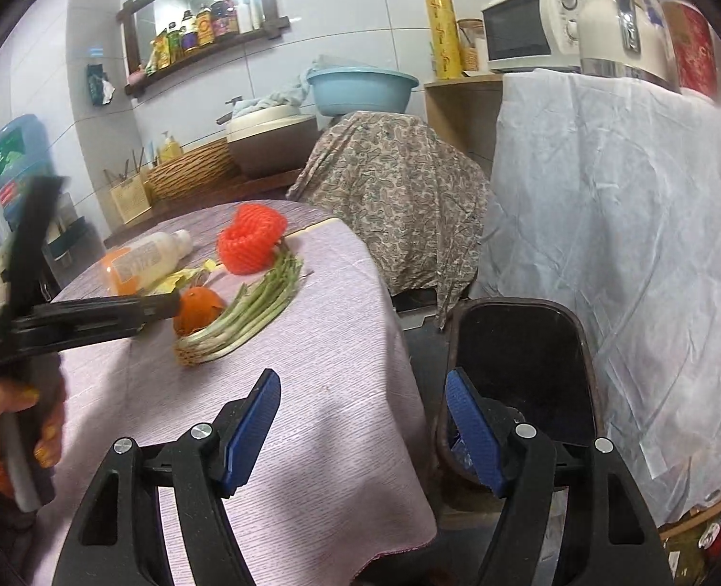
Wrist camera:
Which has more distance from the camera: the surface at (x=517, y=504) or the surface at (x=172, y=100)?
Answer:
Looks like the surface at (x=172, y=100).
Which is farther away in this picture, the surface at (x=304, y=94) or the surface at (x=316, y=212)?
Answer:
The surface at (x=304, y=94) is the farther one.
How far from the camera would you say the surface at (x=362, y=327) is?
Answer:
Estimated at 21.5 centimeters.
